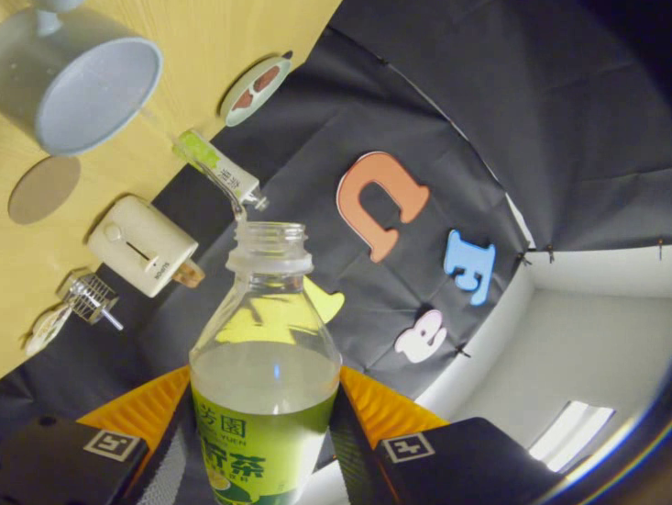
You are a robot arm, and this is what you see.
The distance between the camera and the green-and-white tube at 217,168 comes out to 18.4 inches.
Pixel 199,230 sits 27.5 inches from the camera.
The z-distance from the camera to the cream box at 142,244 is 15.9 inches.
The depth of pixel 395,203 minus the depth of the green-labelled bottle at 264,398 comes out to 33.5 inches.
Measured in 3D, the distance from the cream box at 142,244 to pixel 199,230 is 11.8 inches.
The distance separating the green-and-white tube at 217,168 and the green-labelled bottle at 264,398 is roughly 18.8 inches.
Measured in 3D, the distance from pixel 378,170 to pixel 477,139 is 18.3 inches.
